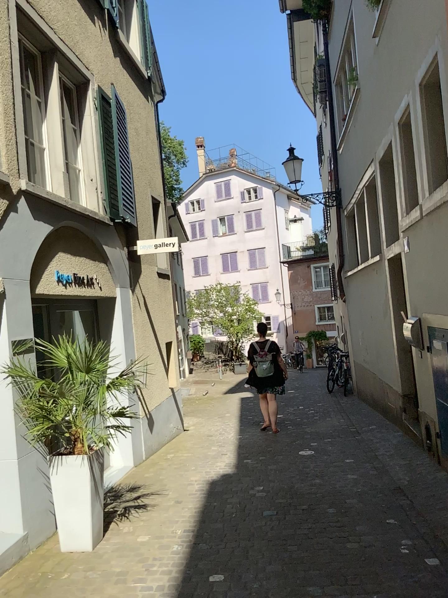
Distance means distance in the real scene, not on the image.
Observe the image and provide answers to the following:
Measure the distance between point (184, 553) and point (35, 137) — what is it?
11.8 feet

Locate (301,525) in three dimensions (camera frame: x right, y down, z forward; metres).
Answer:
(0.57, 1.72, 3.75)

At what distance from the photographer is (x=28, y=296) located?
395 cm

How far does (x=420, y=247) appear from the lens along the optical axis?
4660mm

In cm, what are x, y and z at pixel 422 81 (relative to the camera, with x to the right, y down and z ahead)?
(170, -186, 429)

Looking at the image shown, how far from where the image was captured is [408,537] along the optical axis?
342cm

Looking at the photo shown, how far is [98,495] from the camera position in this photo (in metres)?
3.77

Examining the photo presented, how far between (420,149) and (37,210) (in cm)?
341

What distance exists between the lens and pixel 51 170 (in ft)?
15.2

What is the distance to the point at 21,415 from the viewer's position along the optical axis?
149 inches

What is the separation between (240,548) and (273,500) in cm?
99

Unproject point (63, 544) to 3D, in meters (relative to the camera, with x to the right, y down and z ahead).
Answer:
(-1.21, 1.84, 3.70)

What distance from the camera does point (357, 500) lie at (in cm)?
420

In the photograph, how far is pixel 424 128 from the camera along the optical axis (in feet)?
14.1

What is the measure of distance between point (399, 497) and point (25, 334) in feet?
11.0

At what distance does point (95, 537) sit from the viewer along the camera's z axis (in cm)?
368
